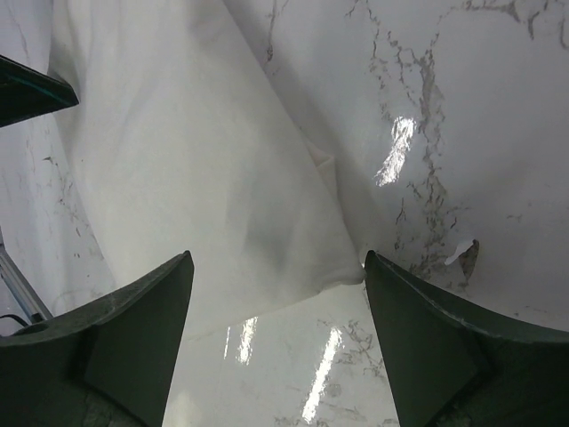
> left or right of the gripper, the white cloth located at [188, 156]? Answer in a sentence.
From the hand's current position, the white cloth located at [188, 156] is to the left.
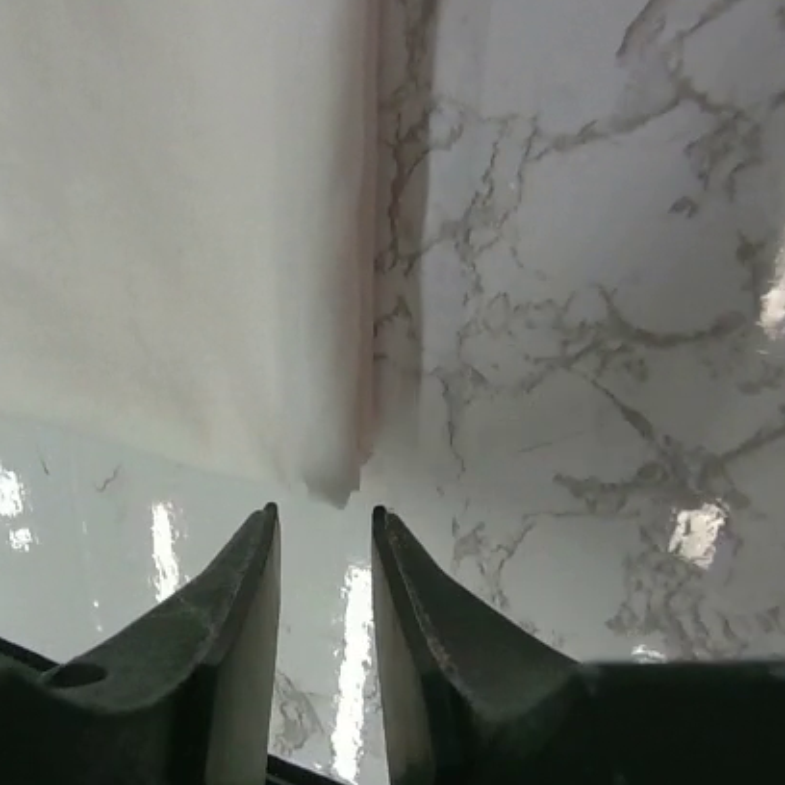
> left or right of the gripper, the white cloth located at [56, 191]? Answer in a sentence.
From the hand's current position, the white cloth located at [56, 191] is to the left.
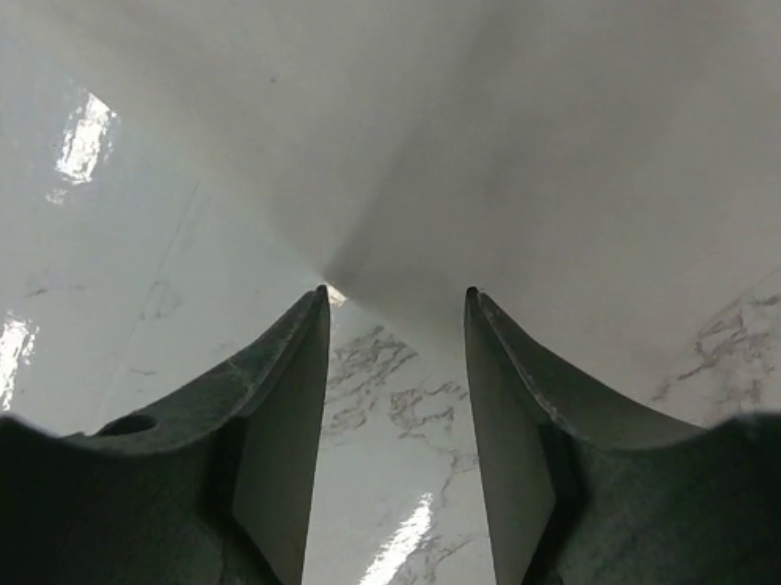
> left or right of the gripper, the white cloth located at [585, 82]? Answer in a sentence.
From the hand's current position, the white cloth located at [585, 82] is to the right.
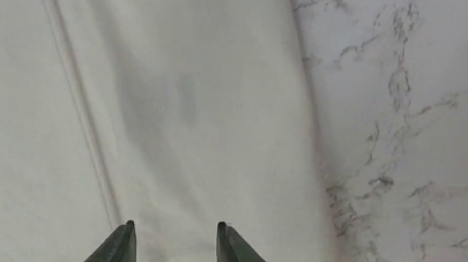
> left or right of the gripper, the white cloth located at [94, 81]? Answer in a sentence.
From the hand's current position, the white cloth located at [94, 81] is to the left.
